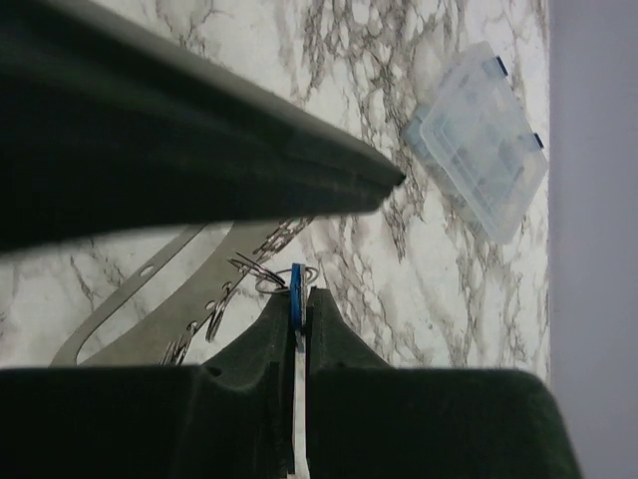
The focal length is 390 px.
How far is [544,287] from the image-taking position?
2.077 feet

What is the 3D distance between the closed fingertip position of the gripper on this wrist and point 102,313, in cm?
20.2

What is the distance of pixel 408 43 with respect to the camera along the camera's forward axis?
0.41 m

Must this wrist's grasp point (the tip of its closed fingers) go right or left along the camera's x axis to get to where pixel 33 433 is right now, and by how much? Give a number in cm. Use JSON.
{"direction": "left", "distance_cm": 1.6}

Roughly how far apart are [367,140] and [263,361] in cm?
34.3

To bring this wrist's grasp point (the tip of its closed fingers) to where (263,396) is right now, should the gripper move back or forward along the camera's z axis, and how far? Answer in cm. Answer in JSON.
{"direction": "back", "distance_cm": 9.6}

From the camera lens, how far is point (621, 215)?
544 millimetres

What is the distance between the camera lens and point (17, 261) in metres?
0.25

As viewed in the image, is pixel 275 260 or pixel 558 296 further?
pixel 558 296

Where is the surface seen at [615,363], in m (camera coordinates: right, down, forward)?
(0.454, 0.188, 0.597)

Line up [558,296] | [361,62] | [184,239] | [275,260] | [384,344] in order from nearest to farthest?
[184,239]
[275,260]
[361,62]
[384,344]
[558,296]

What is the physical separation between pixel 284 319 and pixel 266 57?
28.2 centimetres

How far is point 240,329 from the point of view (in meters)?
0.34

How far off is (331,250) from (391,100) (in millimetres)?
168

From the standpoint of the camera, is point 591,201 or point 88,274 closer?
point 88,274

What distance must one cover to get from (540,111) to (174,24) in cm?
51.3

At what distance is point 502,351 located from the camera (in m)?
0.58

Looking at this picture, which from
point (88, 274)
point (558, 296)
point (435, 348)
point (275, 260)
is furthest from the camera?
point (558, 296)

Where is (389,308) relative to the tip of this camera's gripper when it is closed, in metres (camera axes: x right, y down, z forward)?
(0.081, 0.055, 0.288)

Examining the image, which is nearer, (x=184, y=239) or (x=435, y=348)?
(x=184, y=239)

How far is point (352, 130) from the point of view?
0.38 metres

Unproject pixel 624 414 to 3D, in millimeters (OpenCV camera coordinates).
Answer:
(474, 270, 606)

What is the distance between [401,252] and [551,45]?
16.01 inches

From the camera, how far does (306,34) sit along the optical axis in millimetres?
340

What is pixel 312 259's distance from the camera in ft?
1.22

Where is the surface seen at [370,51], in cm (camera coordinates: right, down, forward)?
(4.7, -18.7, 38.1)

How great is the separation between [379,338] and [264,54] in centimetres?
30.7
